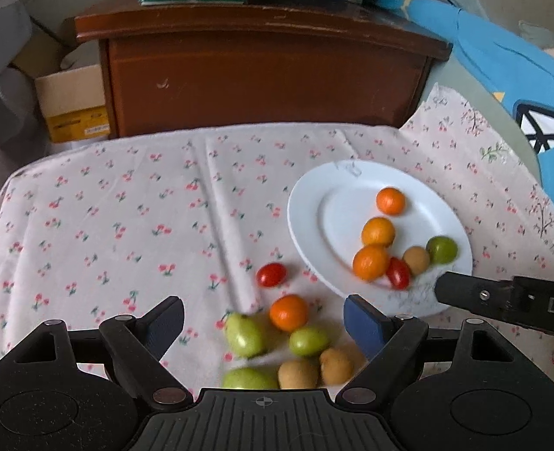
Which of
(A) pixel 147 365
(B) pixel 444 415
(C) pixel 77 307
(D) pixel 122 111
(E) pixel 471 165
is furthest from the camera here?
(E) pixel 471 165

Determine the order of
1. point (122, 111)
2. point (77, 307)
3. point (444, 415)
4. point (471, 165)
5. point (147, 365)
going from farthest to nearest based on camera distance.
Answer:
1. point (471, 165)
2. point (122, 111)
3. point (77, 307)
4. point (147, 365)
5. point (444, 415)

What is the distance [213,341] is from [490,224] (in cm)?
36.3

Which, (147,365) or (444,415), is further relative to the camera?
(147,365)

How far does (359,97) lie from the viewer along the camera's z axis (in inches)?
16.95

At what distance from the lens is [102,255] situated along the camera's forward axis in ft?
0.839

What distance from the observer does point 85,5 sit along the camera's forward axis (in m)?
0.500

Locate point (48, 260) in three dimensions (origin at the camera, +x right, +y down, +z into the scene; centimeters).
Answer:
(-20.6, 3.2, 23.8)

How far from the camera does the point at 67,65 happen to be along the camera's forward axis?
49.6cm

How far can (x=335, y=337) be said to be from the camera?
0.785ft

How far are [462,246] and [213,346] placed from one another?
10.68 inches

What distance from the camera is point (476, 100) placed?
0.359 meters

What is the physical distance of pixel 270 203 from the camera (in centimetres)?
32.8

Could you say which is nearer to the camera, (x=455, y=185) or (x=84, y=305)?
(x=84, y=305)

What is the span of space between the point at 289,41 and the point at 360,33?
8.9cm

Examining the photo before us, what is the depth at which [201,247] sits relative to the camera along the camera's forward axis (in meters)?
0.280

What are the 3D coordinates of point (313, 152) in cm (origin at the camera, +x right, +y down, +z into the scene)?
(4.6, -9.2, 40.1)

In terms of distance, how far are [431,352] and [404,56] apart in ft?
1.418

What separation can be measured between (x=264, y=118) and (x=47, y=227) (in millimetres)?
298

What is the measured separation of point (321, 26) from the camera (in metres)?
0.319

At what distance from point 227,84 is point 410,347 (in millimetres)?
361

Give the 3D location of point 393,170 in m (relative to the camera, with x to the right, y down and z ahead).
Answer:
(0.144, -0.068, 0.378)
